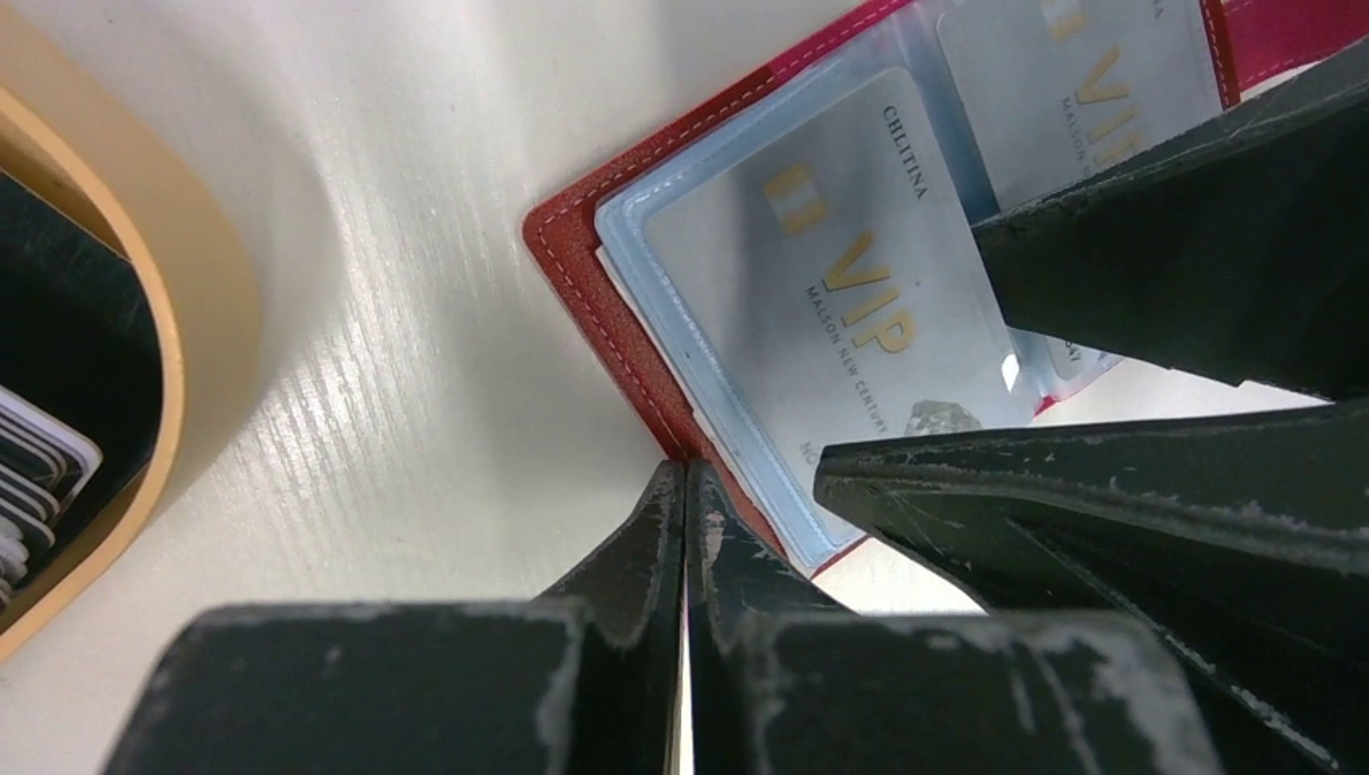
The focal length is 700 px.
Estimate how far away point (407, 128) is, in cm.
12.0
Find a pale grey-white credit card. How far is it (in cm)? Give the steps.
Location: (814, 251)
Edge pixels: (710, 340), (972, 240)
Size in the image = √((972 - 710)² + (340 - 240)²) = 280 px
Real size ≈ 5.5 cm
Distance from the camera = focal length · real size / size in the image = 700 · 5.5 / 280 = 13.8 cm
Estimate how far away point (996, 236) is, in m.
0.13
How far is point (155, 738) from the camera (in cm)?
3.0
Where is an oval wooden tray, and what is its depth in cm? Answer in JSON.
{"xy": [83, 154], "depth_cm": 7.5}
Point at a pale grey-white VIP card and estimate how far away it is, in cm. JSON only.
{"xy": [1085, 73], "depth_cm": 14.1}
